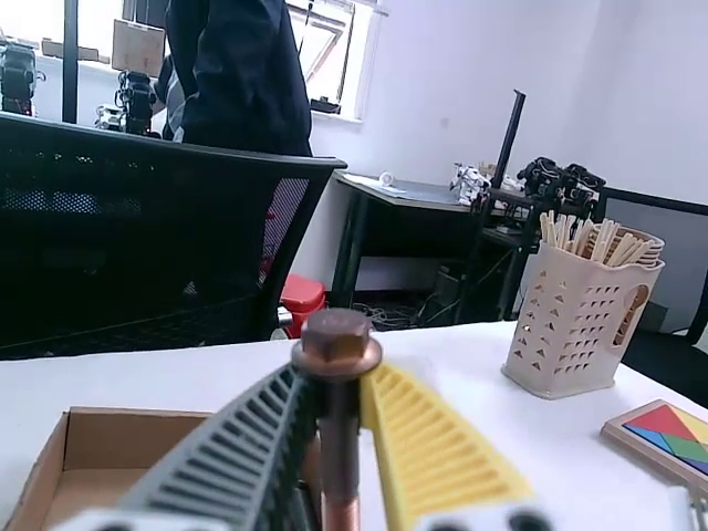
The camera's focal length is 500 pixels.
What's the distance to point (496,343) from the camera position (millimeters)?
It's roughly 623 millimeters from the lens.
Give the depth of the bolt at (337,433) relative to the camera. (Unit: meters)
I'd say 0.119 meters.
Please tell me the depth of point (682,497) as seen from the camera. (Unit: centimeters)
Its depth is about 39.5 centimeters.
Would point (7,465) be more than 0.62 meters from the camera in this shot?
nope
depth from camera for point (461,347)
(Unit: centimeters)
It's roughly 59.8 centimeters from the lens.
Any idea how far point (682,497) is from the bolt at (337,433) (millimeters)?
Roughly 408 millimeters in a straight line.
